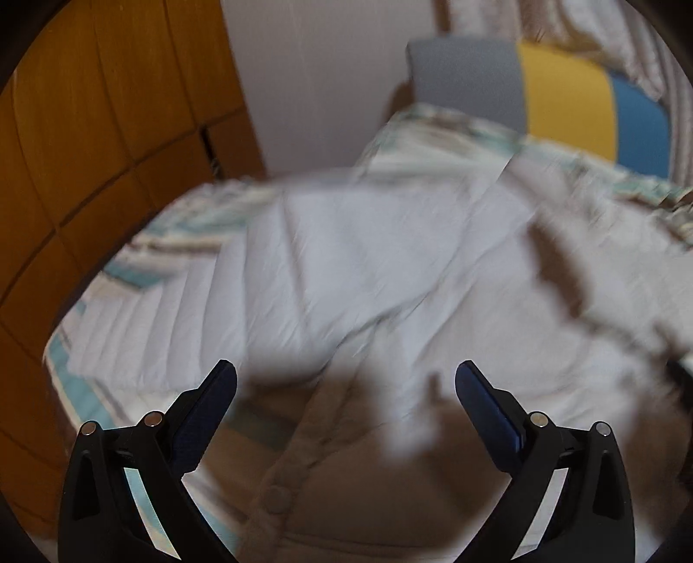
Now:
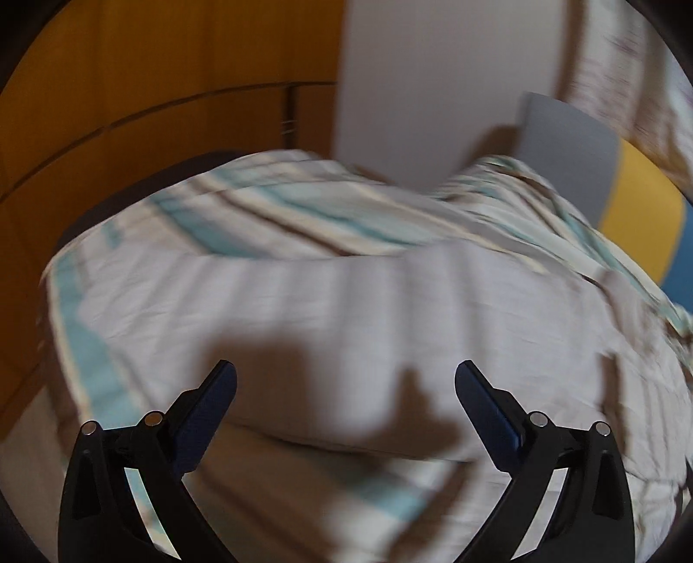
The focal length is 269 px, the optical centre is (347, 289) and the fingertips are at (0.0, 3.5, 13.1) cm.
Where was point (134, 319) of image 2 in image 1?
[100, 353]
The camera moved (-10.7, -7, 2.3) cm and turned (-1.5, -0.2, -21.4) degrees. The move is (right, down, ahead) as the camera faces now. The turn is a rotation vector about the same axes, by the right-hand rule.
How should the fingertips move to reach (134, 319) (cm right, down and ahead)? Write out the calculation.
Match in image 1: (100, 353)
Lens distortion: too large to triangulate
Estimated depth ≈ 20.1 cm
Right of the camera ≈ -20.9 cm
Down from the camera ≈ 2.9 cm
From the fingertips = (right, down, depth) − fingertips = (-20.9, 2.9, 20.1) − (0.0, 3.5, 13.1) = (-20.9, -0.6, 7.0) cm
Between the fingers? no
